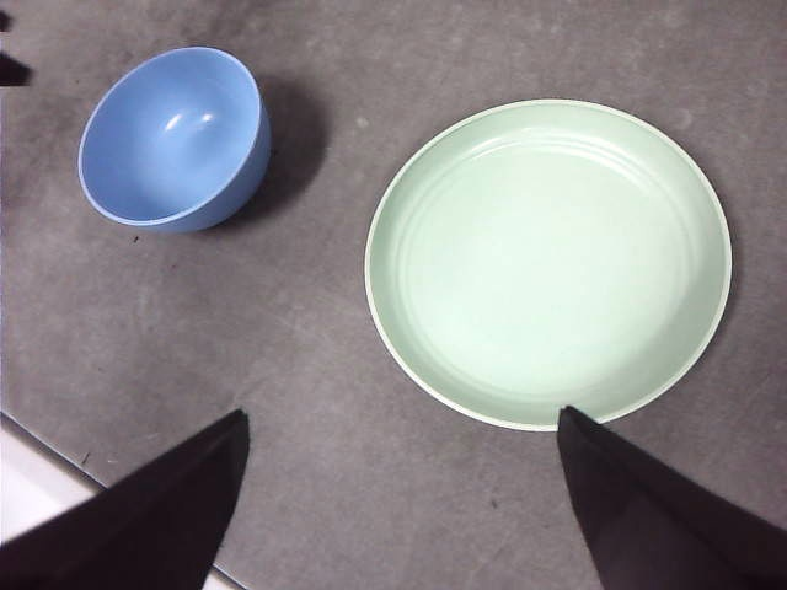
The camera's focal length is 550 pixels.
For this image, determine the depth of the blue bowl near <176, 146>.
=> 421 millimetres
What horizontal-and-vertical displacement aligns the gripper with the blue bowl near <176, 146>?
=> 172 millimetres to the left; 23 millimetres up
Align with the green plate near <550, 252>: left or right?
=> Right
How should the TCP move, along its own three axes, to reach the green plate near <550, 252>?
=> 88 millimetres to the right; 26 millimetres down; 218 millimetres forward
